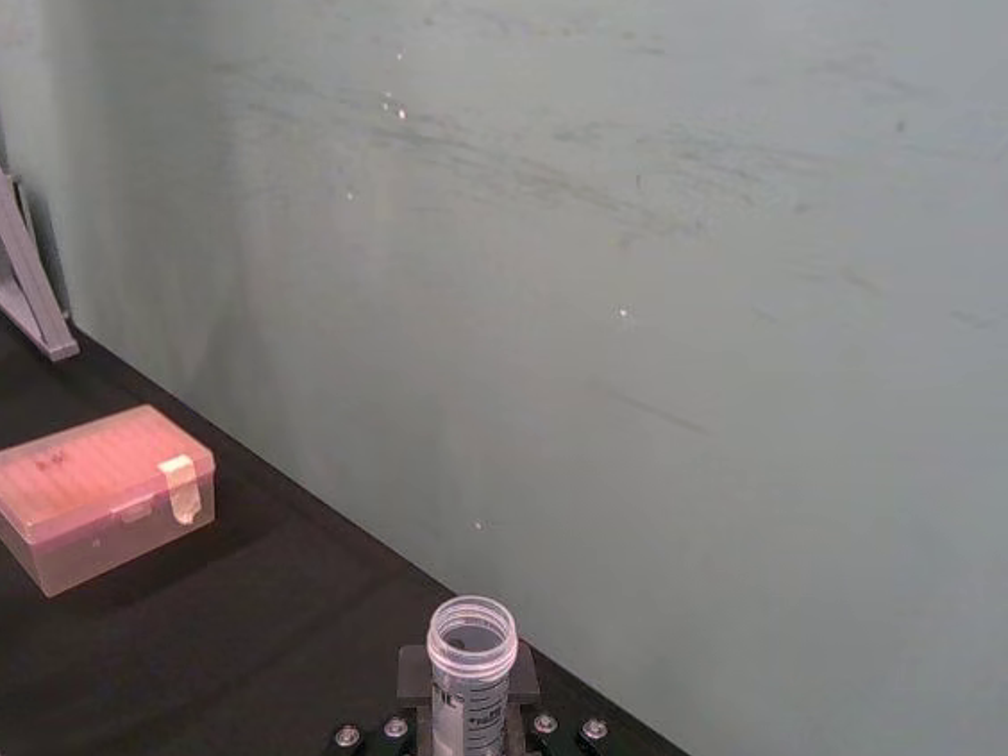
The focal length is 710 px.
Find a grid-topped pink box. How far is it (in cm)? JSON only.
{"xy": [81, 499], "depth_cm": 39.4}
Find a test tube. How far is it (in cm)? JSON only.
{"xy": [474, 642], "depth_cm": 14.6}
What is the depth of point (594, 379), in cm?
72.5
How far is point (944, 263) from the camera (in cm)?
49.2
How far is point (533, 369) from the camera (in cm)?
77.4
